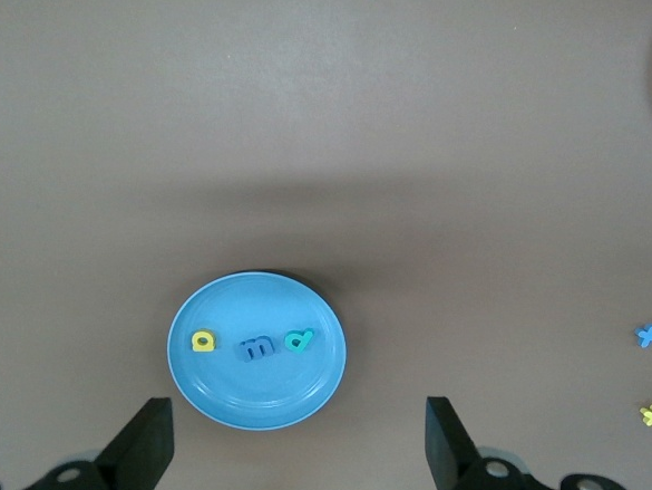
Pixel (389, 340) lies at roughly 0.51 m from the camera.
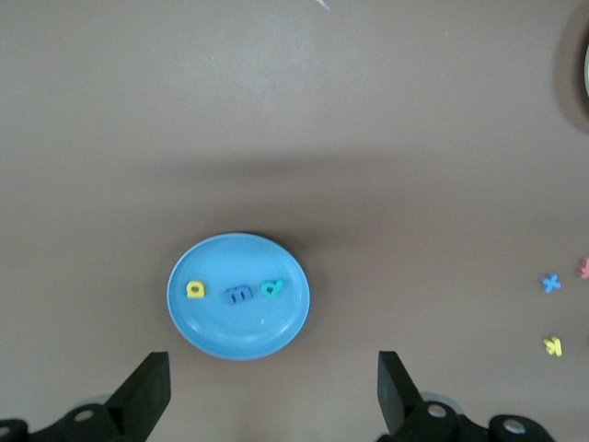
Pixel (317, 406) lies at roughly 0.60 m from the camera.
